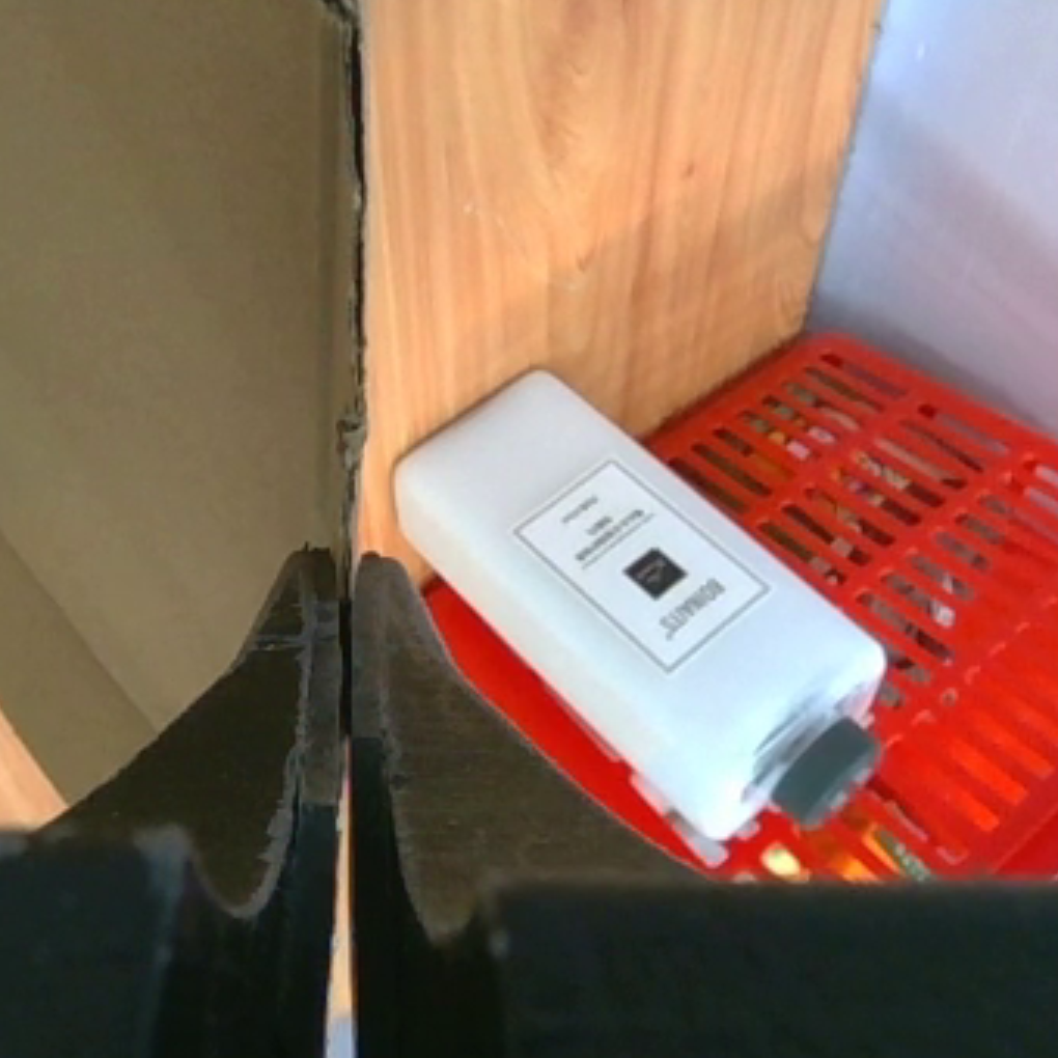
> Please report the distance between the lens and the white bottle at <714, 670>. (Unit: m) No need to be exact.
Somewhere near 0.41 meters.
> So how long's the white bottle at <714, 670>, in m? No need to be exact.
It comes to about 0.18 meters.
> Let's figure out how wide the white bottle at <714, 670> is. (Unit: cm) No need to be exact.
About 8 centimeters, judging by the image.
